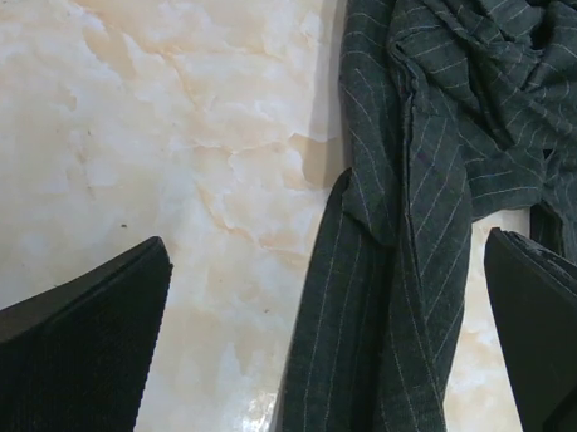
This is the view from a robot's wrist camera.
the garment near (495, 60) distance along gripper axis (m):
0.143
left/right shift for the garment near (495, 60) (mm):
right: 83
